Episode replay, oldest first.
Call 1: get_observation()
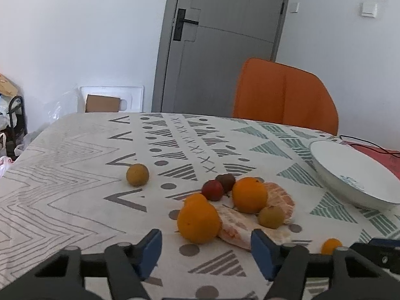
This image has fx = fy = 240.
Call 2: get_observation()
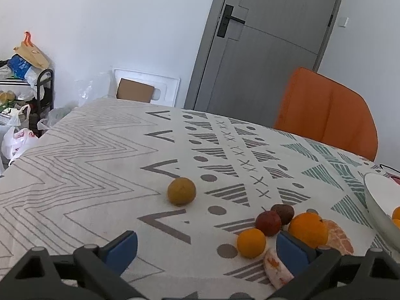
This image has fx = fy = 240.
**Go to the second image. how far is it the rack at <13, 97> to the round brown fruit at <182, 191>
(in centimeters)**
167.8

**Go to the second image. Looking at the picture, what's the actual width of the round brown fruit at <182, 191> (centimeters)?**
2.7

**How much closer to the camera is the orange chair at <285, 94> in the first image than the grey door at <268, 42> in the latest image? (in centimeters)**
58.1

